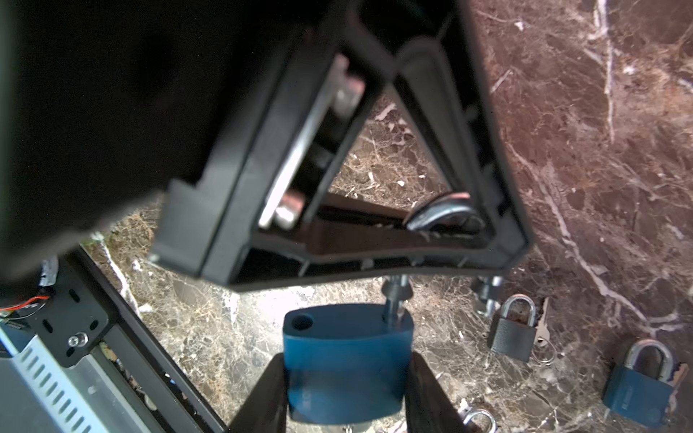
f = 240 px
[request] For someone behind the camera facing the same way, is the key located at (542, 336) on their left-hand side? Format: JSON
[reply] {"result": "no"}
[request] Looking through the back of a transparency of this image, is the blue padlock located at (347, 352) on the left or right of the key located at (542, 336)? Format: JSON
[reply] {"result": "right"}
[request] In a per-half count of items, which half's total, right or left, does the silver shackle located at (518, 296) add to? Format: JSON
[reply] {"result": "right"}
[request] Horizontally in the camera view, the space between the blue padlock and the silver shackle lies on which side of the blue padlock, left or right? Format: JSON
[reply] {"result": "right"}
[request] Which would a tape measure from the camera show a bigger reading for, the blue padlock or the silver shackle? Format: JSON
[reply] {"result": "the silver shackle"}
